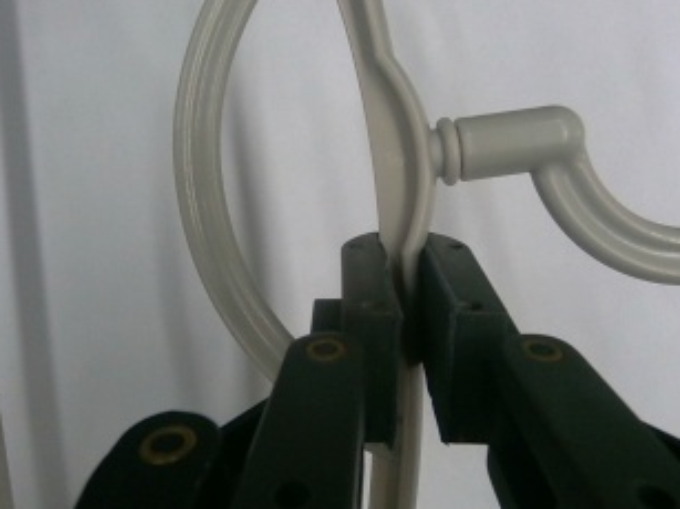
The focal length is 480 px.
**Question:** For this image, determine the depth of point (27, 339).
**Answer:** ~19.3 cm

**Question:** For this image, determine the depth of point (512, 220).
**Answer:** ~21.9 cm

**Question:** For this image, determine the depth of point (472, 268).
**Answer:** ~9.0 cm

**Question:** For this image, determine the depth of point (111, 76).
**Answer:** ~20.8 cm

